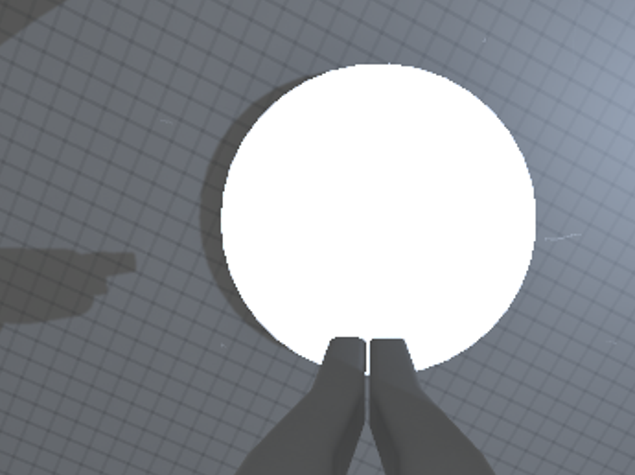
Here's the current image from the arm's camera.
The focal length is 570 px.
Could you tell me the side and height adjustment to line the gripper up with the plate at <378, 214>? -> 0.2 inches right / 0.2 inches up
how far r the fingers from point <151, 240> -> 8.0 inches
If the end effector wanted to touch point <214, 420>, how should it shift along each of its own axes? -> 3.5 inches left / 4.4 inches down / 6.5 inches forward
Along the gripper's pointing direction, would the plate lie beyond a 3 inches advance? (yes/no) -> yes
